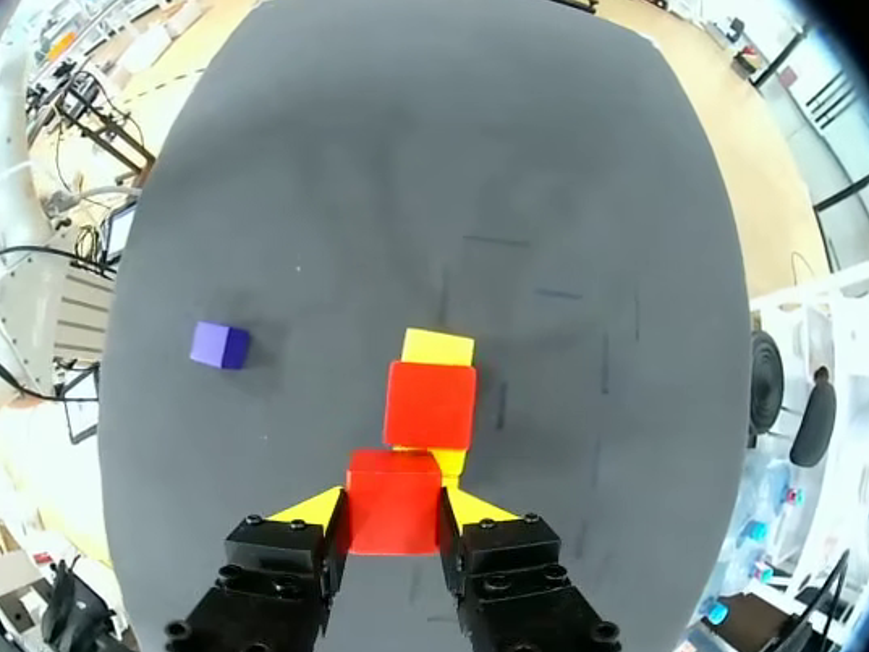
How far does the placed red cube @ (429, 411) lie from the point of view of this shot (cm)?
11.6 centimeters.

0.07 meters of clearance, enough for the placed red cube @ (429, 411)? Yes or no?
Yes.

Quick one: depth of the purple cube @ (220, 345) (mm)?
211 millimeters.

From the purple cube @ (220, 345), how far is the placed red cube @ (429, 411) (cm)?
16.7 centimeters.

